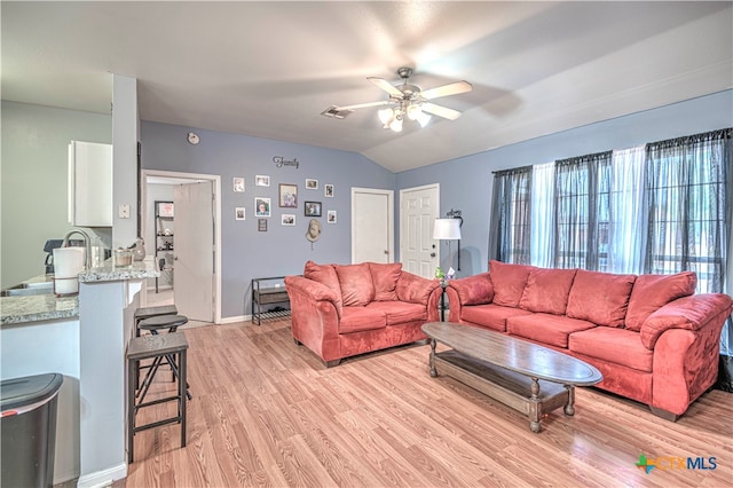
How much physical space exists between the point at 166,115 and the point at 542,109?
428 centimetres

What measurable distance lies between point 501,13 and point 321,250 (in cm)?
404

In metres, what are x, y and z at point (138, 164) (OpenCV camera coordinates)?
(-2.24, -0.78, 3.26)

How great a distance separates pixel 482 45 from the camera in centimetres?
252

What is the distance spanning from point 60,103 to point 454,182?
490 centimetres

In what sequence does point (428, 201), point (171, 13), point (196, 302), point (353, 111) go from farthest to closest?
point (428, 201)
point (196, 302)
point (353, 111)
point (171, 13)

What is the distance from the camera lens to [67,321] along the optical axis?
1.65 m

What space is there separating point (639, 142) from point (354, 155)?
3907 mm

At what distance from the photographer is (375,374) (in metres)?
3.00

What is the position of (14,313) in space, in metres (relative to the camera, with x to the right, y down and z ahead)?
(-1.63, 0.32, 1.54)

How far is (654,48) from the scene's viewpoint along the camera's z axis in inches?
98.5

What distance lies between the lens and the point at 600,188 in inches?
136

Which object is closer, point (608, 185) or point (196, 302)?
point (608, 185)

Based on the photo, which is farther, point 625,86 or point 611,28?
point 625,86

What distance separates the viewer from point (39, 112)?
3572mm

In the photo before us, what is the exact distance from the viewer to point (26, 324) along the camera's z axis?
1568 millimetres

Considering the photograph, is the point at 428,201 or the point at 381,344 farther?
the point at 428,201

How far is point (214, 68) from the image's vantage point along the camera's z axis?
2.87 meters

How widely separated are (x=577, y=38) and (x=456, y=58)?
0.86m

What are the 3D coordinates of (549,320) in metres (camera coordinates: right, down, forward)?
(1.71, 0.71, 3.12)

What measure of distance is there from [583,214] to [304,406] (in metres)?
3.39

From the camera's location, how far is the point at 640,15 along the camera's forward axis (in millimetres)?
2184

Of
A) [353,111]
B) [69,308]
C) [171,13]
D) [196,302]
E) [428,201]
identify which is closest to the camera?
[69,308]
